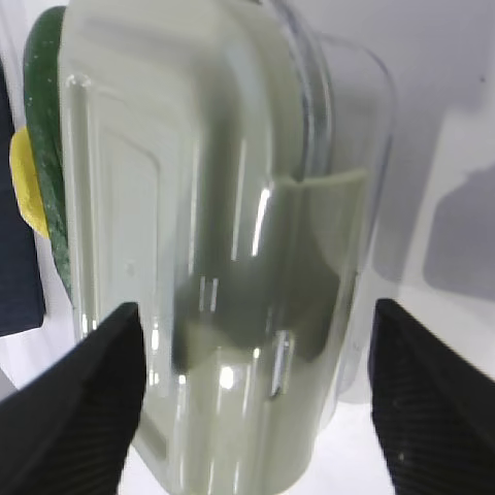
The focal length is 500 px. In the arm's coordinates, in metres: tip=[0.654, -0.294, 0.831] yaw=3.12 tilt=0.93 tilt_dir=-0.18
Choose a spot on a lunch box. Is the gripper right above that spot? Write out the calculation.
Lunch box: pixel (195, 206)
Where the gripper would land: (253, 335)
Error right in the image: about 0.001 m
Error up in the image: about 0.034 m
Image right, in the arm's axes = (cos(yaw), sin(yaw)) = (cos(3.12), sin(3.12)) = (-1.000, 0.022)
Image up, in the arm's axes = (-sin(yaw), cos(yaw)) = (-0.022, -1.000)
Move = error right * image right + error up * image up = 0.001 * (-1.000, 0.022) + 0.034 * (-0.022, -1.000) = (-0.002, -0.034) m
New position = tip + move = (0.654, -0.294) + (-0.002, -0.034) = (0.652, -0.328) m
Length of the move = sqrt((-0.002)^2 + (-0.034)^2) = 0.034 m
Lined up (within 0.02 m)? 0.034 >= 0.02, so no
